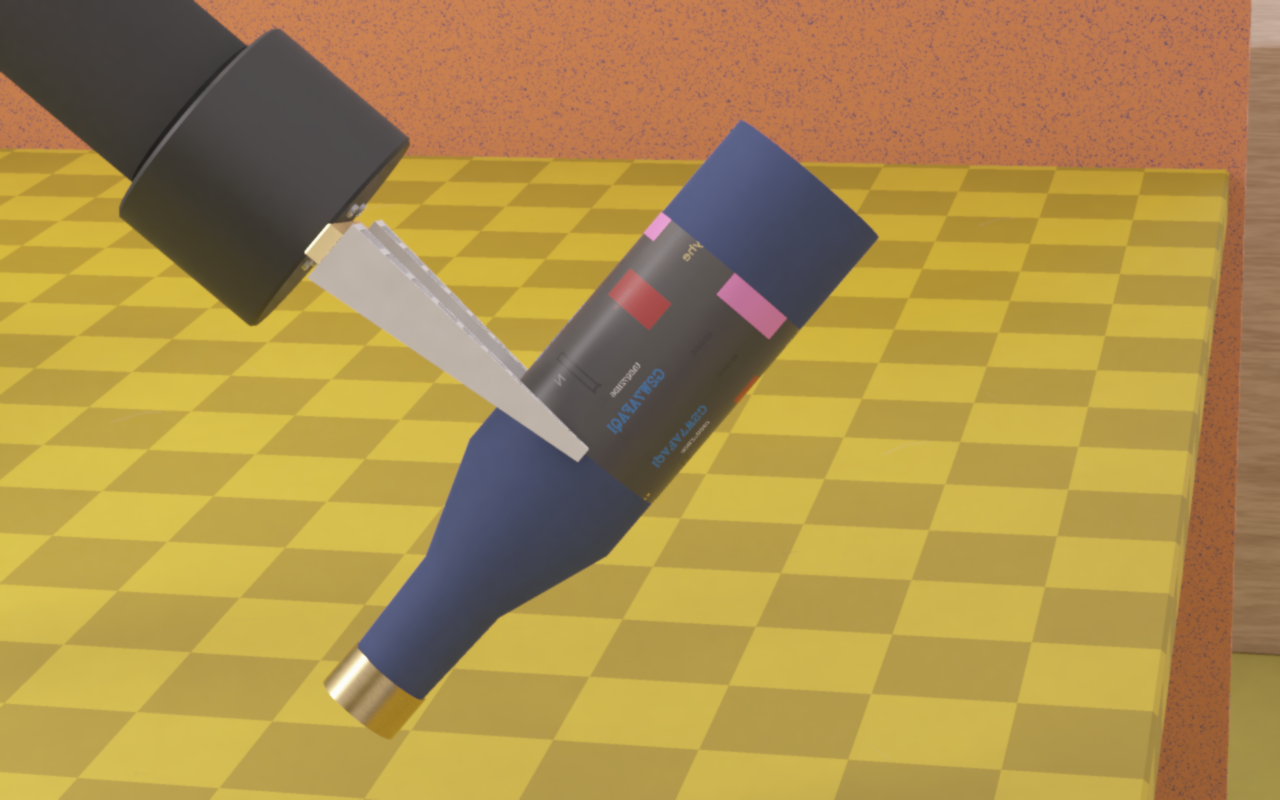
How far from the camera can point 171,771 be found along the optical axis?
1.008 meters

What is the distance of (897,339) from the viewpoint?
4.724 ft

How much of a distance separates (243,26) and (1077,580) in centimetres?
89.4

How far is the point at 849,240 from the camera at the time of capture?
2.946 ft

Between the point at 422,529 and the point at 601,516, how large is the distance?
0.331 metres

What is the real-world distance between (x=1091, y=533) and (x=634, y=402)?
1.163ft

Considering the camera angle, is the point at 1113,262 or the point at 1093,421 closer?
the point at 1093,421

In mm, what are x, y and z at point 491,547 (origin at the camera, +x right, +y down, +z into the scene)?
(-48, 48, 901)

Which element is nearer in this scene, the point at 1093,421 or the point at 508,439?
the point at 508,439

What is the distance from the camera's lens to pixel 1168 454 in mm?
1267

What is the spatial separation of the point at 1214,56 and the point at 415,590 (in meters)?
0.939

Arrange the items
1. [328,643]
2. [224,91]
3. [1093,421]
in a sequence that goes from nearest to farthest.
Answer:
[224,91], [328,643], [1093,421]

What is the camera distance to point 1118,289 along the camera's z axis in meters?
1.505

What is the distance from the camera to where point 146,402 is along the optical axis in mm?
1396

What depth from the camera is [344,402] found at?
1.384 meters

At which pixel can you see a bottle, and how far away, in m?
(620, 403), 0.891 m

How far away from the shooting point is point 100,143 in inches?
35.24

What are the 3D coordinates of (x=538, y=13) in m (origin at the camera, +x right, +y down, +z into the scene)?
(-0.065, -0.249, 1.795)
